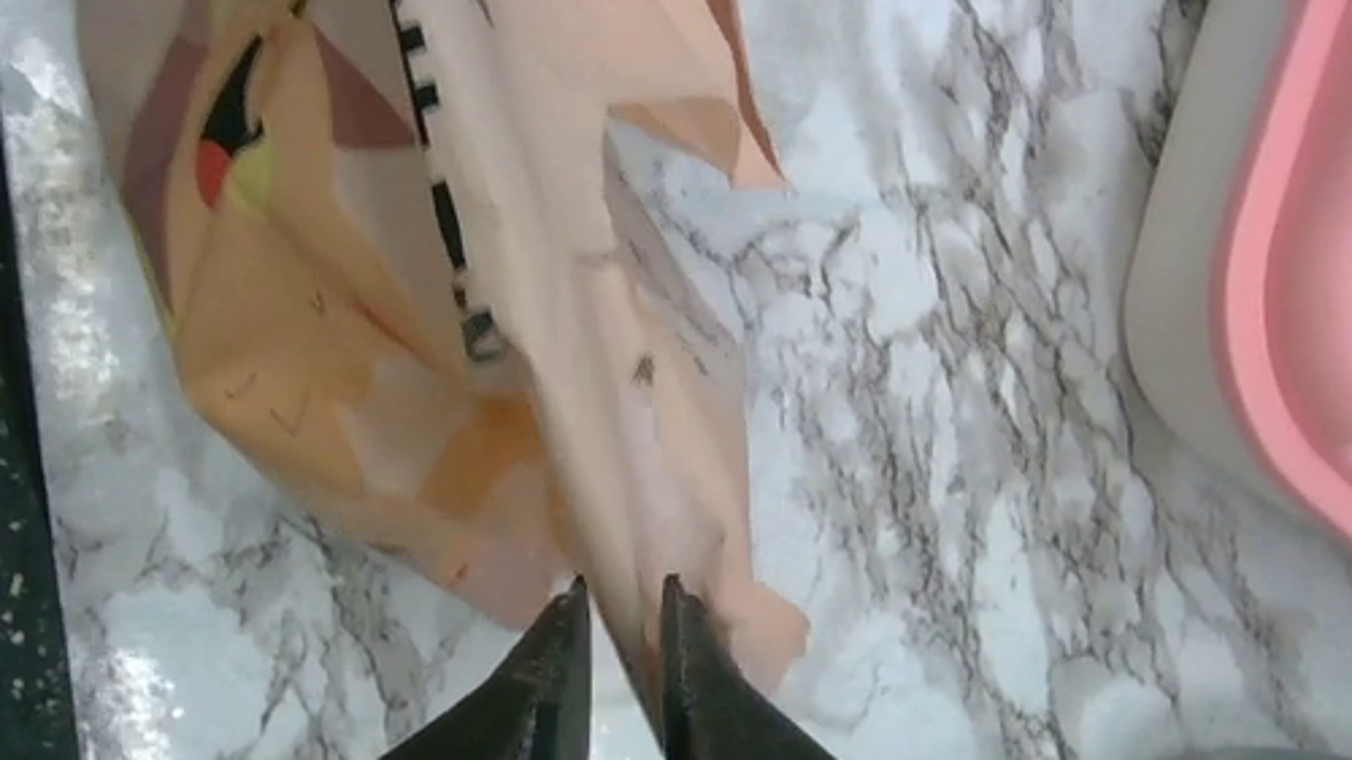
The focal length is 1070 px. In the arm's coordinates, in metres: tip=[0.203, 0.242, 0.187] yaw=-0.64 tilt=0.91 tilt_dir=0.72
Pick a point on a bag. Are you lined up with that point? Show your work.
Bag: pixel (366, 39)
Going straight down, the gripper lands at: (626, 619)
Offset right in the picture ≈ -0.035 m
Offset up in the picture ≈ 0.089 m
Picture right, in the arm's axes = (cos(yaw), sin(yaw)) = (cos(-0.64), sin(-0.64)) = (0.802, -0.597)
Picture up, in the arm's axes = (-sin(yaw), cos(yaw)) = (0.597, 0.802)
Move = offset right * picture right + offset up * picture up = -0.035 * (0.802, -0.597) + 0.089 * (0.597, 0.802) = (0.025, 0.092) m
Goal = tip + move = (0.203, 0.242) + (0.025, 0.092) = (0.228, 0.334) m
Length of the move = sqrt(0.025^2 + 0.092^2) = 0.095 m
Lined up (within 0.02 m)? 0.095 >= 0.02, so no
